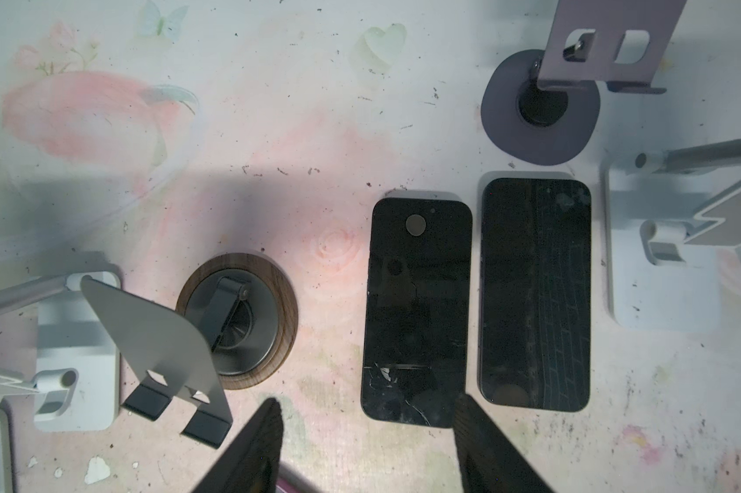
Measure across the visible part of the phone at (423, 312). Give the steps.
Actual size ≈ 7.2 cm
Endpoints: (366, 309), (467, 315)
Size in pixels = sqrt((467 - 366)^2 + (315 - 309)^2) = 101 px
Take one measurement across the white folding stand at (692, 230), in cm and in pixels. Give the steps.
Actual size ≈ 11.4 cm
Endpoints: (690, 147), (695, 331)
Size in pixels = sqrt((695 - 690)^2 + (331 - 147)^2) = 184 px
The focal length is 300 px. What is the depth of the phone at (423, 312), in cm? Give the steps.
Distance from the camera = focal length * actual size / size in pixels = 300 * 7.2 / 101 = 21.4 cm
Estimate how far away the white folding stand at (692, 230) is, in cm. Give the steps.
Distance from the camera = focal length * actual size / size in pixels = 300 * 11.4 / 184 = 18.6 cm
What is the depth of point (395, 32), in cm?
24.2
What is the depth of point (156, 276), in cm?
23.7
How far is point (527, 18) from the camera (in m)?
0.23
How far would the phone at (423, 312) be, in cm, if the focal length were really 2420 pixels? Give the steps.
Distance from the camera = focal length * actual size / size in pixels = 2420 * 7.2 / 101 = 172.5 cm
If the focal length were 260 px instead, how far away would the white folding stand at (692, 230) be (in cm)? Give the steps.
Distance from the camera = focal length * actual size / size in pixels = 260 * 11.4 / 184 = 16.1 cm
